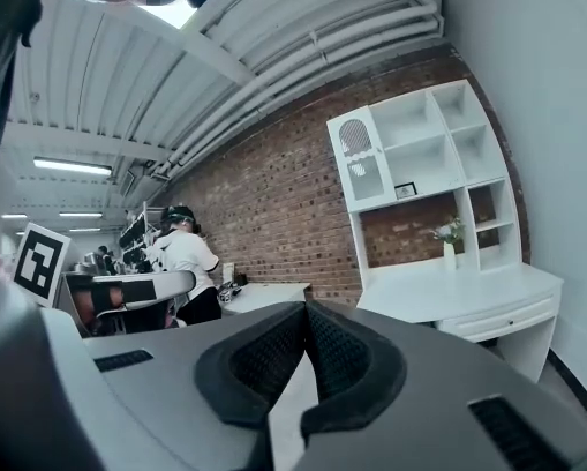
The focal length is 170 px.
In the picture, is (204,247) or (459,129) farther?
(204,247)

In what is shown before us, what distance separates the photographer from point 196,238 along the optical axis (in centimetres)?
112.8

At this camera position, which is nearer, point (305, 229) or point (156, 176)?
point (305, 229)

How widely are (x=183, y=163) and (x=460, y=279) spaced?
3.205m

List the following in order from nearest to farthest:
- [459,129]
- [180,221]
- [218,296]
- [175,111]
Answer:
[459,129]
[180,221]
[218,296]
[175,111]

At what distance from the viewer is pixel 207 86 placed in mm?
1386

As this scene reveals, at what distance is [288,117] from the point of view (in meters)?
1.516

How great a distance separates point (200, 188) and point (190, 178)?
379 mm

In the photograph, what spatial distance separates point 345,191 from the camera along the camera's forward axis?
3.324 feet

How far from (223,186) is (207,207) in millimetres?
441

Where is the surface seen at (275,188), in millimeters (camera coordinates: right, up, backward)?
(-187, 458, -1669)

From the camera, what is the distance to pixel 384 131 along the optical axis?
3.352ft

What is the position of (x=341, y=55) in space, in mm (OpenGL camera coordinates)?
(361, 1411, -917)

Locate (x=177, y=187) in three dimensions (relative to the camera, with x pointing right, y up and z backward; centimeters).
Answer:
(-213.6, 81.4, -279.8)

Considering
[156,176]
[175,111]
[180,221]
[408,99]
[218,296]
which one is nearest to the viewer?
[408,99]

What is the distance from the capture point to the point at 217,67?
3.404 feet

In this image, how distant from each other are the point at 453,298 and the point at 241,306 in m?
1.291

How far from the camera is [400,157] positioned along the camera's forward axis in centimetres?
98.5

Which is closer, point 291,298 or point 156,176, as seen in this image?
point 291,298

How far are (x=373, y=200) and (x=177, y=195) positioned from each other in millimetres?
3218

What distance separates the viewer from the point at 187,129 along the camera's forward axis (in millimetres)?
2031

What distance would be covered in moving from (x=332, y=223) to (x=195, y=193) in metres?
2.165

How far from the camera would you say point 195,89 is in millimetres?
1388
